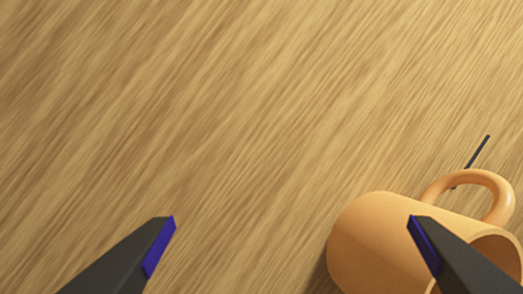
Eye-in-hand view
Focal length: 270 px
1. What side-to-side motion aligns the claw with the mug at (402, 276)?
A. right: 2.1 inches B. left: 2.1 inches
A. right: 2.1 inches
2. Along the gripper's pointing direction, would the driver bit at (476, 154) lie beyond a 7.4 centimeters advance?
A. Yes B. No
A. Yes
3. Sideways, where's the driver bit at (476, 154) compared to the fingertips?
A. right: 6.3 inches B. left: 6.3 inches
A. right: 6.3 inches
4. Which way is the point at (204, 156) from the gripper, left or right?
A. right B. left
B. left
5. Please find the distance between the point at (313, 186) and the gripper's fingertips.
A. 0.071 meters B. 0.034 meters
A. 0.071 meters
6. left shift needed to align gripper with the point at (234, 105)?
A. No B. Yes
B. Yes
